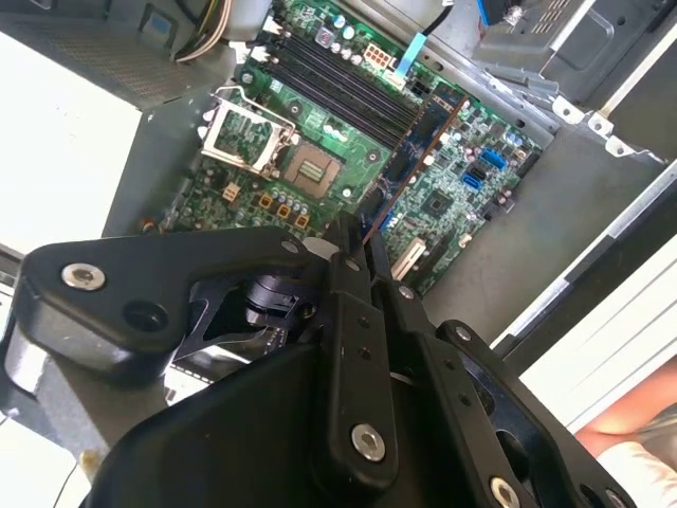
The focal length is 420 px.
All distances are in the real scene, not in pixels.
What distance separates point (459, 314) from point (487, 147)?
141 millimetres

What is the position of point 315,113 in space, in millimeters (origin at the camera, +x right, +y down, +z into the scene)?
(-18, -113, 340)

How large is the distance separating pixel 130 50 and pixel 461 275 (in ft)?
1.02

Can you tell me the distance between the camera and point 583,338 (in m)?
0.48

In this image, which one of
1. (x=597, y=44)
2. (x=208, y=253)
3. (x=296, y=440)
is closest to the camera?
(x=296, y=440)

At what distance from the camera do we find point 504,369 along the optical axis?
0.11 meters

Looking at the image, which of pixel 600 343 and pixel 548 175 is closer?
pixel 548 175

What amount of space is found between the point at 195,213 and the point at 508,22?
290mm

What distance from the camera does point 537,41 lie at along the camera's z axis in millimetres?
216

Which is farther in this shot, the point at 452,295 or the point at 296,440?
the point at 452,295

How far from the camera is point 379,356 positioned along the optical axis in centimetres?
8.4

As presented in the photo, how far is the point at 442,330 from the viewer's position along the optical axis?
11.4 centimetres

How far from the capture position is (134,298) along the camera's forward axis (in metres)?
0.07

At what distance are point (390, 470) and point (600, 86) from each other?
1.228 feet

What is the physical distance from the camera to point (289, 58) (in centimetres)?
31.6

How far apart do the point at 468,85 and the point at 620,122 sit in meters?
0.11

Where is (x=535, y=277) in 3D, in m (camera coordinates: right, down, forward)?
(0.137, 0.017, 0.287)

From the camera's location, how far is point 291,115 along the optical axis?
34.1 cm

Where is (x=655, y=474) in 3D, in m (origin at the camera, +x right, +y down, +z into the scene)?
(0.417, 0.290, 0.544)

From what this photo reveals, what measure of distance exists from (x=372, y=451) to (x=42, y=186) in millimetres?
244

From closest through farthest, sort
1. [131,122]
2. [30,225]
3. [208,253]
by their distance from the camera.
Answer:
[208,253] < [131,122] < [30,225]

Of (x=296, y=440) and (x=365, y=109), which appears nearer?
(x=296, y=440)

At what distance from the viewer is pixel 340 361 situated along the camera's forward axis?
7.7 cm
